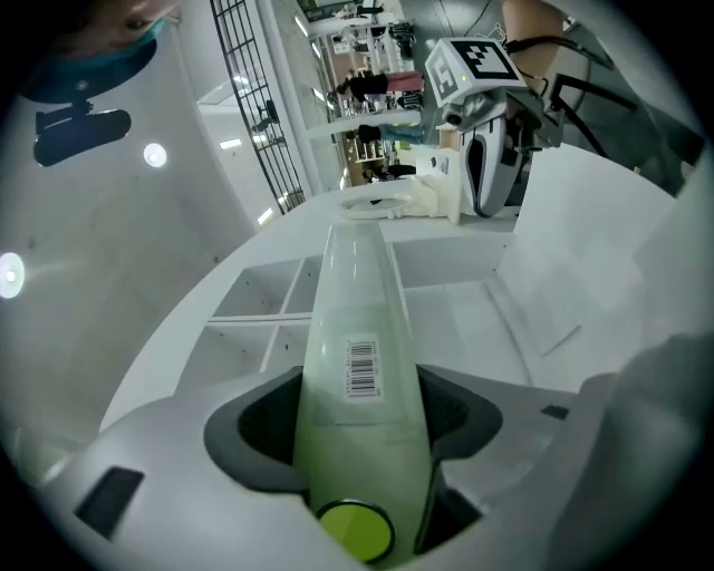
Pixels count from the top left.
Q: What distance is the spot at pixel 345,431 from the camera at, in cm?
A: 7 cm
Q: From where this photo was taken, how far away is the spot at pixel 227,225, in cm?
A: 403 cm
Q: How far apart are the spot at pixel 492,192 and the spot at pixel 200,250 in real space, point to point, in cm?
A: 554 cm
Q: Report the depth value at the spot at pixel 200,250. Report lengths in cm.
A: 351 cm
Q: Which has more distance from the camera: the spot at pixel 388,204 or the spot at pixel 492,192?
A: The spot at pixel 388,204
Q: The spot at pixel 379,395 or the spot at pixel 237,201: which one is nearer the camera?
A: The spot at pixel 379,395
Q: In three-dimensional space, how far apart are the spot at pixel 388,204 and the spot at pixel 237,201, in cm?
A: 473 cm
